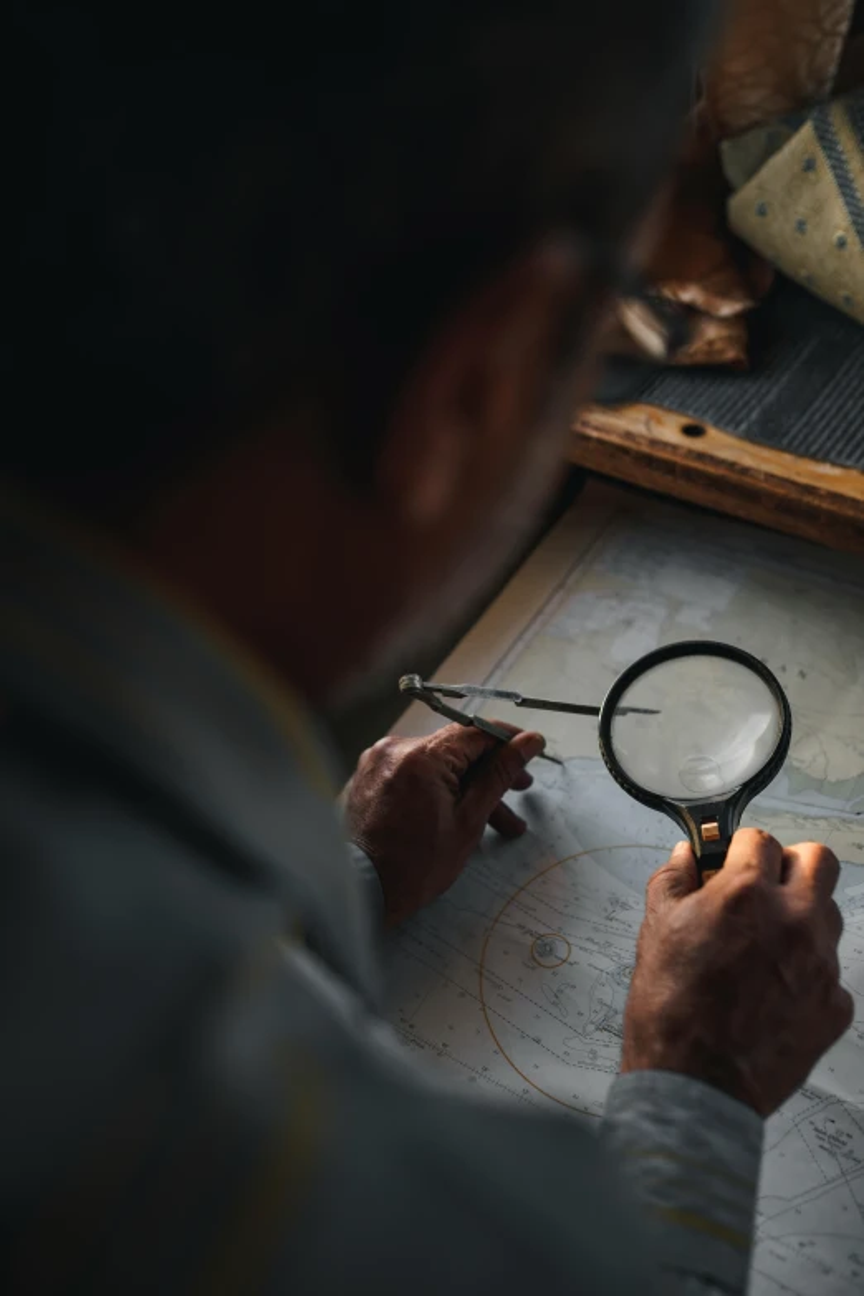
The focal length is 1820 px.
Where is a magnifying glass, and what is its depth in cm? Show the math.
Pixel: (697, 739)
Edges: (686, 641), (712, 876)
Span in pixels = √((712 - 686)² + (876 - 641)²) = 236 px
Real span ≈ 11.0 cm
Depth = focal length × real span / span in pixels = 1820 × 11.0 / 236 = 84.8 cm
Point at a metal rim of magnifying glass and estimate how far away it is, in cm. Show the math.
Pixel: (671, 656)
Edges: (600, 719), (790, 735)
Span in pixels = √((790 - 600)² + (735 - 719)²) = 191 px
Real span ≈ 8.8 cm
Depth = focal length × real span / span in pixels = 1820 × 8.8 / 191 = 83.9 cm
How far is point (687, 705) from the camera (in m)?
0.857
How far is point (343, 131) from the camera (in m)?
0.479
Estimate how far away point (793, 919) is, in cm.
74.0
